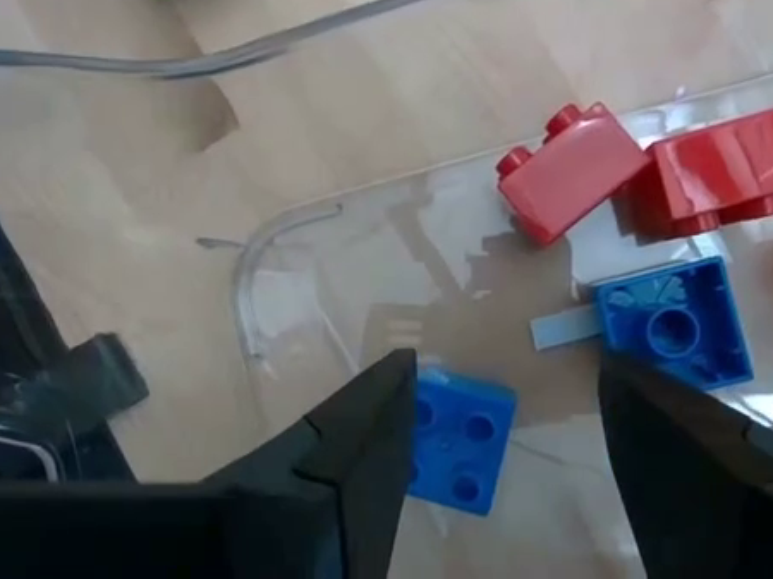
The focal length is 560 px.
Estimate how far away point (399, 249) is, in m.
0.174
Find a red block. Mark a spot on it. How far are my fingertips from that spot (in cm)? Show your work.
Where the fingertips would meet: pixel (509, 367), depth ~ 10.9 cm
Red block: pixel (560, 181), depth ~ 13.2 cm
Ahead = object depth - fingertip depth = 13.2 - 10.9 = 2.3 cm
Right of the fingertips ~ 1.4 cm
Down from the fingertips ~ -4.0 cm
Distance = sqrt(ahead**2 + right**2 + down**2) = sqrt(2.3**2 + 1.4**2 + (-4.0)**2) = 4.8 cm
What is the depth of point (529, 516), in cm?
16.9
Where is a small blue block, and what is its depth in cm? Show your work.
Position in the image: (464, 406)
Edge pixels: (439, 503), (470, 379)
Size in pixels = sqrt((470 - 439)**2 + (503 - 379)**2) = 128 px
True size ~ 3.4 cm
Depth = focal length * true size / size in pixels = 560 * 3.4 / 128 = 14.9 cm
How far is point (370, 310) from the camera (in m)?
0.175
